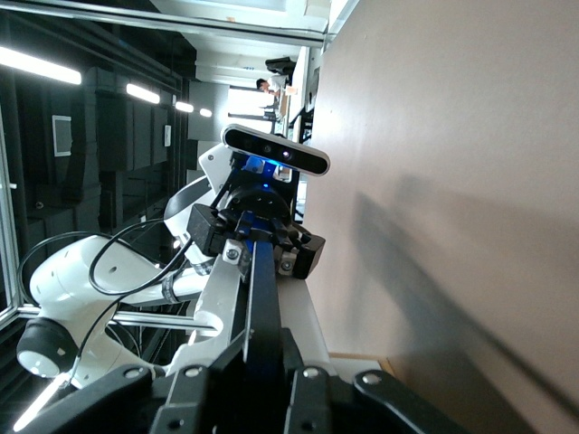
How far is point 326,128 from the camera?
1.039 m

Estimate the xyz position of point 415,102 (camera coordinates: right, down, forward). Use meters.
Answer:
(0.139, -0.130, 0.392)

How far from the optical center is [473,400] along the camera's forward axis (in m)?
0.245

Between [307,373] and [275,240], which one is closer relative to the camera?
[307,373]

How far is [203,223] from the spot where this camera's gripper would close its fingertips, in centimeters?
14.2

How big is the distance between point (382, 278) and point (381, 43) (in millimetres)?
364

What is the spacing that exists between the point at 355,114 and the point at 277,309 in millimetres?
592

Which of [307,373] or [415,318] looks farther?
[415,318]

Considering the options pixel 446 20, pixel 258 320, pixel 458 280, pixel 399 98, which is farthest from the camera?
pixel 399 98

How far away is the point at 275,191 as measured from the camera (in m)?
0.313

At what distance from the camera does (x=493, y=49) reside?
0.258 meters

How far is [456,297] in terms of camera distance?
279 mm

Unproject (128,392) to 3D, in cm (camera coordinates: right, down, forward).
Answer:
(-4.9, 5.3, 10.4)

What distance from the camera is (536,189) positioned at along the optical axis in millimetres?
204

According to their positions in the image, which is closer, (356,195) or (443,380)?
(443,380)

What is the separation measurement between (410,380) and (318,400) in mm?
292

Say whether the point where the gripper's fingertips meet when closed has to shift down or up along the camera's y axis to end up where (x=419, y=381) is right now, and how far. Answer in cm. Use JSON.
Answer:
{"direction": "down", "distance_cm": 9.4}

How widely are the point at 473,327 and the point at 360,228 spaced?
33.1cm

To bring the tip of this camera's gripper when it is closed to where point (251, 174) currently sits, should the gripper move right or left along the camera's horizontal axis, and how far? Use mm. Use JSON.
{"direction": "left", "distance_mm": 26}

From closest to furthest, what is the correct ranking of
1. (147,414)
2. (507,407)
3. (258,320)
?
(147,414) → (258,320) → (507,407)

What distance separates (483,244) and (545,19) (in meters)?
0.145

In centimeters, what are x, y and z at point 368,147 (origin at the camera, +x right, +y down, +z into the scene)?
(12.4, -11.4, 56.6)

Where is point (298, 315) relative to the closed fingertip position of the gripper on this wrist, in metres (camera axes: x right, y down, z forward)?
(0.015, -0.002, 0.044)

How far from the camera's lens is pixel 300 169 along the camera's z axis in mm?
318

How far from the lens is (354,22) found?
75.9cm

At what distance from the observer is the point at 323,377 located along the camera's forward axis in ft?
0.382

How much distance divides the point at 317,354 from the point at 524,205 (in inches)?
6.10
